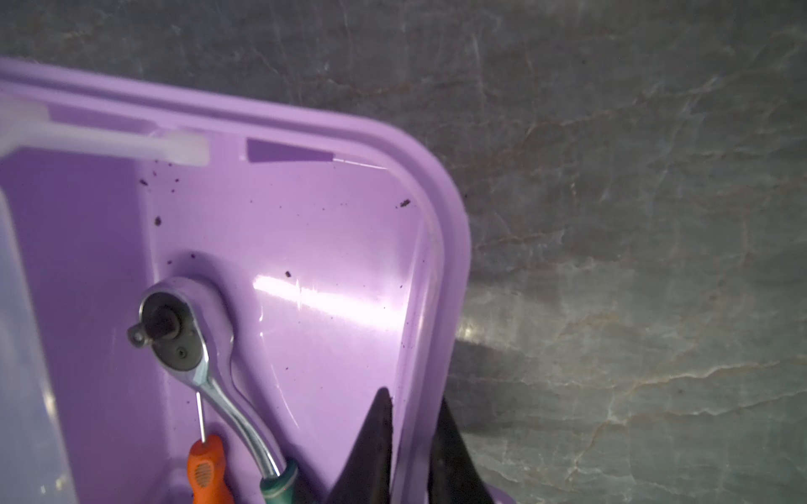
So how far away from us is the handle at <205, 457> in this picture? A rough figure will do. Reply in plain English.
Looks like 16 cm.
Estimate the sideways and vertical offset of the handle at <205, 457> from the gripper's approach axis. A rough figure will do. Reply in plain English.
It's 11 cm to the left and 9 cm down in the gripper's frame.
